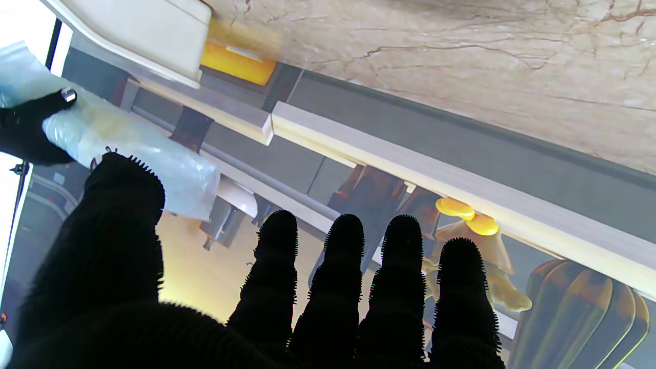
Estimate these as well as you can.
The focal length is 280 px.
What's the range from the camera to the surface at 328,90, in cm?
About 56.5 cm.
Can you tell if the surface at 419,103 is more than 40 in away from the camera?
No.
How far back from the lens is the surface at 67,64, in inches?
Close to 40.5 in.
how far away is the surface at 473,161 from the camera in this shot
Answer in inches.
About 17.4 in.
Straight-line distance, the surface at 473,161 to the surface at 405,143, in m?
Close to 0.112 m.
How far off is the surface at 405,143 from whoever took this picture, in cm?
Approximately 48.9 cm.
